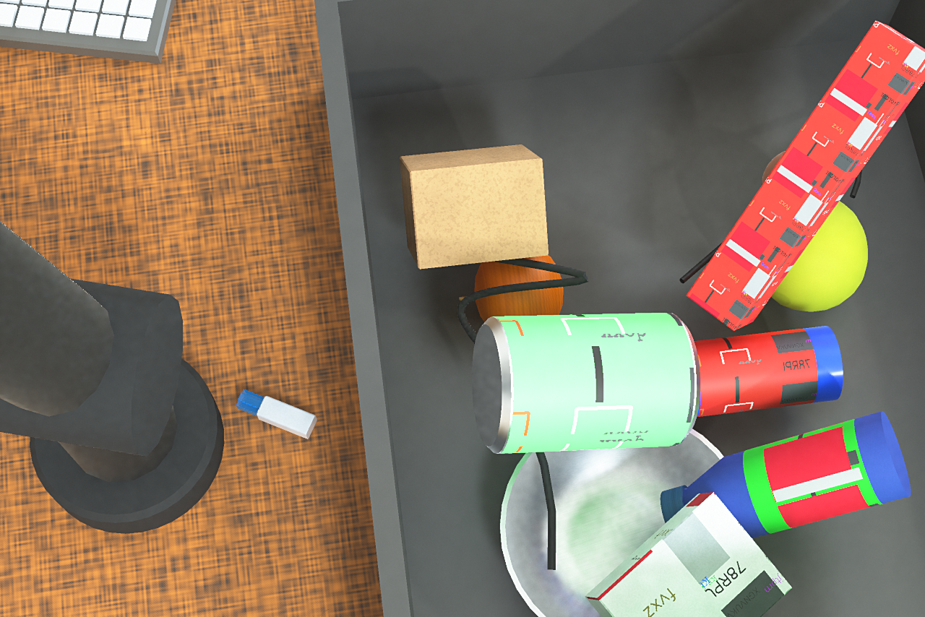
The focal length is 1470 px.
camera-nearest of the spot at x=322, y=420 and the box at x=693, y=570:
The box at x=693, y=570
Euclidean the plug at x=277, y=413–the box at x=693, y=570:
27.8 centimeters
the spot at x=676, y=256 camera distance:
95.9 centimeters
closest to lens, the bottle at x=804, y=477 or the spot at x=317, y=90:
The bottle at x=804, y=477
